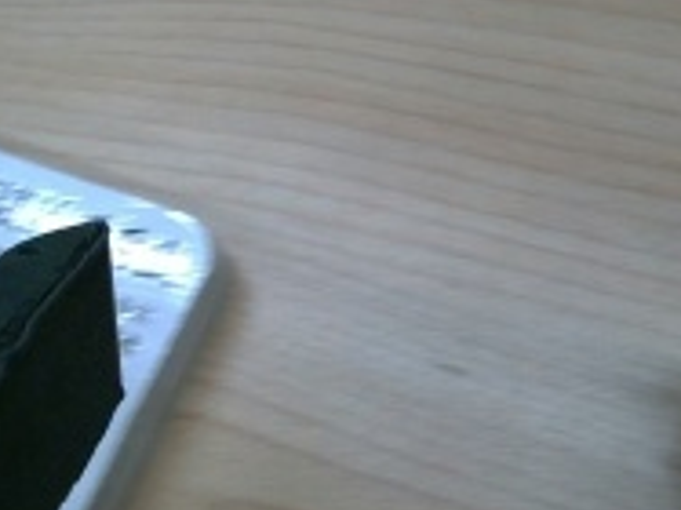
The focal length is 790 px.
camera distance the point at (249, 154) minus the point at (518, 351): 1.1 in.
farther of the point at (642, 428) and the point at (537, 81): The point at (537, 81).
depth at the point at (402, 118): 5.8 in.
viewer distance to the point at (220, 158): 6.1 in.
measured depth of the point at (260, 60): 6.4 in.
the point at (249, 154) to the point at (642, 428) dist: 3.3 in.
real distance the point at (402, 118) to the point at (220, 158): 1.4 in.
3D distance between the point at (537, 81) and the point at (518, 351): 2.0 in.
